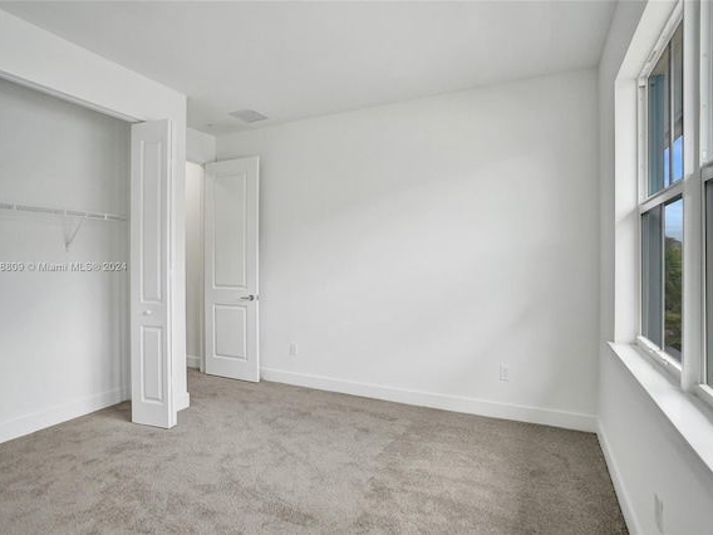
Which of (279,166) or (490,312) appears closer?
(490,312)

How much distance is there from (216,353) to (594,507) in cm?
389

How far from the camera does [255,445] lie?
9.53ft

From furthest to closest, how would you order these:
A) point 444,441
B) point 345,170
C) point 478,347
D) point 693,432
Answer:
point 345,170
point 478,347
point 444,441
point 693,432

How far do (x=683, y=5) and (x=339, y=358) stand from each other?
353 centimetres

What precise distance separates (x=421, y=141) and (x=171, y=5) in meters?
2.15

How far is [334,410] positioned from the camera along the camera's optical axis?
11.8 feet

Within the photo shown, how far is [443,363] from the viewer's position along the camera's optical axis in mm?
3608

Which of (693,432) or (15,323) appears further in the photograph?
(15,323)

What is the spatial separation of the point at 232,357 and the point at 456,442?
2.72 meters

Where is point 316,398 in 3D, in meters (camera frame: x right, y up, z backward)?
(-0.37, -1.25, -3.90)

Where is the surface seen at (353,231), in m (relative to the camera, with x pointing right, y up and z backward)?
(-0.03, 0.36, -4.06)

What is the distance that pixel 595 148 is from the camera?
3059 mm

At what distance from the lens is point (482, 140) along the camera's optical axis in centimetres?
346

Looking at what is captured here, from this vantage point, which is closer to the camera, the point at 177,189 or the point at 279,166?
the point at 177,189

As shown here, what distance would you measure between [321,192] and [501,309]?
2.11 m

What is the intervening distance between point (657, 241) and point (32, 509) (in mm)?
3550

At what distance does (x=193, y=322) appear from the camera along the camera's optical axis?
5228mm

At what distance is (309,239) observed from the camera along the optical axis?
4301 millimetres

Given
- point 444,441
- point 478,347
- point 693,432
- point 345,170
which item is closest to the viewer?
point 693,432

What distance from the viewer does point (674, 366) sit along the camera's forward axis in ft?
5.48

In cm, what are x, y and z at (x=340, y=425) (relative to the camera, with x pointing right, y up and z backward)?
(-12, -125, -325)

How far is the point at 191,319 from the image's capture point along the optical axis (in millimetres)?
5245
